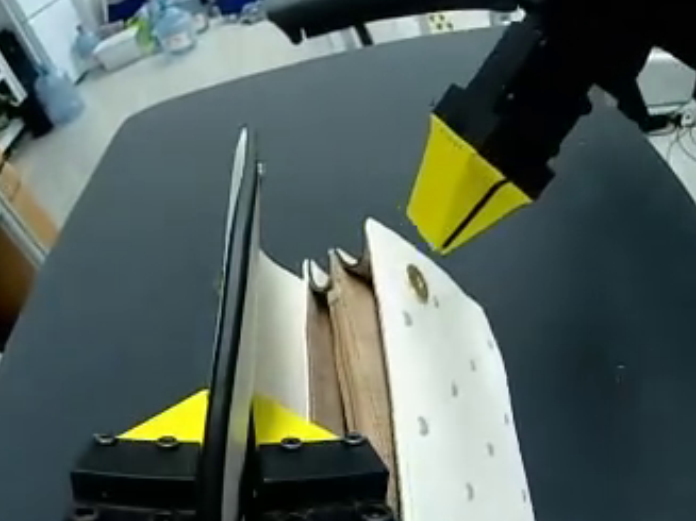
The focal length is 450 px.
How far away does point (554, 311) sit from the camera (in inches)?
12.31

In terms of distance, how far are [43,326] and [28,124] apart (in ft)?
12.87

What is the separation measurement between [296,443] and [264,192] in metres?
0.40

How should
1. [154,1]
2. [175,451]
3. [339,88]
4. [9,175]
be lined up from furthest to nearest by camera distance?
[154,1]
[9,175]
[339,88]
[175,451]

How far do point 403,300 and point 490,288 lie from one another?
0.17 m

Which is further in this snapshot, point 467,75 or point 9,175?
point 9,175

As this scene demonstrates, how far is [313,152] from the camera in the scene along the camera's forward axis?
0.50 meters

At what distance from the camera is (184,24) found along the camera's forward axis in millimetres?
3514

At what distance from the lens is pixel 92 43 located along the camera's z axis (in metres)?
3.77

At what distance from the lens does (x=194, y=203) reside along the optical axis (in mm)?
477

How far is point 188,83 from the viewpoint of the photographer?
123.10 inches

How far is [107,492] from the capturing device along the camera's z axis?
2.71 inches

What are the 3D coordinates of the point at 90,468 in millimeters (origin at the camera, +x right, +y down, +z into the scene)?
(-47, 42, 70)

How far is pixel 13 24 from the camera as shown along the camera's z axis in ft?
9.48

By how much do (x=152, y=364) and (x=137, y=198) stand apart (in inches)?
10.13

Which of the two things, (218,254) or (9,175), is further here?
(9,175)

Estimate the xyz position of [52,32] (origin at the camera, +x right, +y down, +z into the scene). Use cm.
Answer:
(-281.8, -231.9, 335.7)

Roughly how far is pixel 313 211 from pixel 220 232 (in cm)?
9.7

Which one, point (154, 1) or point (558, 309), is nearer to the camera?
point (558, 309)

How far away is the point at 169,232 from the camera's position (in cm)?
45.3

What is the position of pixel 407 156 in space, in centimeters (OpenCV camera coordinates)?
(6.5, -10.6, 46.1)

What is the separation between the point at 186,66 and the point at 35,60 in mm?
1513

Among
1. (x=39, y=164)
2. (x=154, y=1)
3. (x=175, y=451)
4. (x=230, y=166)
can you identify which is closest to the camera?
(x=175, y=451)
